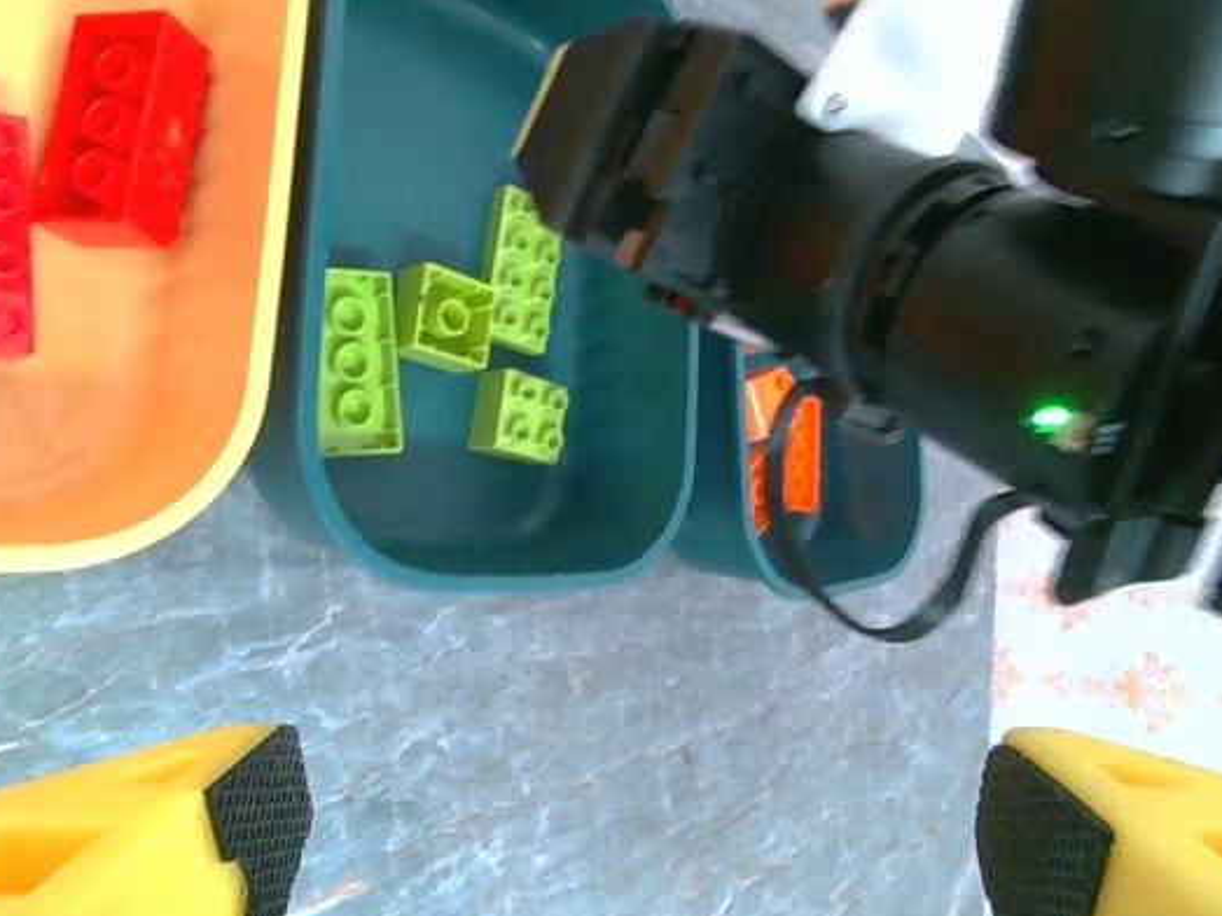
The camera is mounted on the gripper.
vertically in the picture, does the red lego at pixel [125, 129] go down or up to reach the light orange tub at pixel [68, 456]? Down
Move the red lego at pixel [125, 129], not the camera: which way, horizontally, gets it centred in the image? Right
